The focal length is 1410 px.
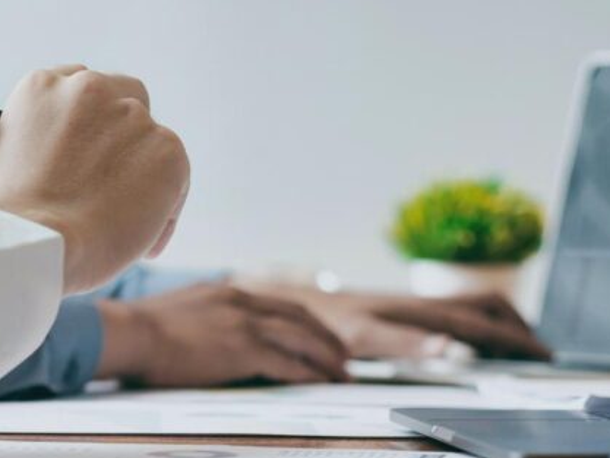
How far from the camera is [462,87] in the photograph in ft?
8.94

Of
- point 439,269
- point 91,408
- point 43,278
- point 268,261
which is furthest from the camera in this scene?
point 268,261

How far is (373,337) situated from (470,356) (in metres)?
0.09

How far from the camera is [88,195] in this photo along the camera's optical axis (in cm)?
63

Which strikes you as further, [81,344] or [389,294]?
[389,294]

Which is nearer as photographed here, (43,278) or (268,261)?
(43,278)

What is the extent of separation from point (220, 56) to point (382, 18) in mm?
323

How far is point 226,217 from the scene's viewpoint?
2.72 metres

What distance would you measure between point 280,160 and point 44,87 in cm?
206

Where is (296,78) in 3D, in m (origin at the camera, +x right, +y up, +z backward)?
(-0.02, 0.29, -2.76)

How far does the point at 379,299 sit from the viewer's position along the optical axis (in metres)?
1.25

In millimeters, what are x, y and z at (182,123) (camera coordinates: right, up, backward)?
(-239, 204, -2760)

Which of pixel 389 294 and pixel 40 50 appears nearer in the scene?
pixel 389 294

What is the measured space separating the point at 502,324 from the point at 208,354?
0.35 m

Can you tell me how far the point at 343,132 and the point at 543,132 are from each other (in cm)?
38

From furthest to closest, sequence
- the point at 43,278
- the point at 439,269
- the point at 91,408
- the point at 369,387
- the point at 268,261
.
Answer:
the point at 268,261
the point at 439,269
the point at 369,387
the point at 91,408
the point at 43,278

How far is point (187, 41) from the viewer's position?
2.79m

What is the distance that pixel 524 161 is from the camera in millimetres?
2683

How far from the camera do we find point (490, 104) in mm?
2708

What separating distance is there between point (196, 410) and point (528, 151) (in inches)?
77.9

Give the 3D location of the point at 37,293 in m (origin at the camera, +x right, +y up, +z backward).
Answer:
(-0.11, -0.03, -0.57)

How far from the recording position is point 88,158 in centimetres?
64

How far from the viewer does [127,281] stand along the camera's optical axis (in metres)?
1.29
